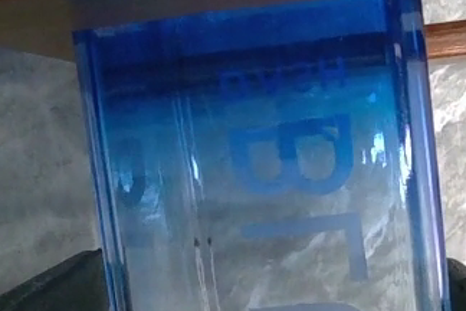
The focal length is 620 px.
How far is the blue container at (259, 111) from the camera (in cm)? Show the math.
Real size ≈ 5.5 cm
Edge pixels: (112, 295), (443, 262)
Size in the image = √((443 − 112)² + (295 − 262)²) = 333 px
Depth = focal length × real size / size in the image = 620 × 5.5 / 333 = 10.2 cm
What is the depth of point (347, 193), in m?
0.100
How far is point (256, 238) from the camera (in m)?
0.100
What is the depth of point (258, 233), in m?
0.100
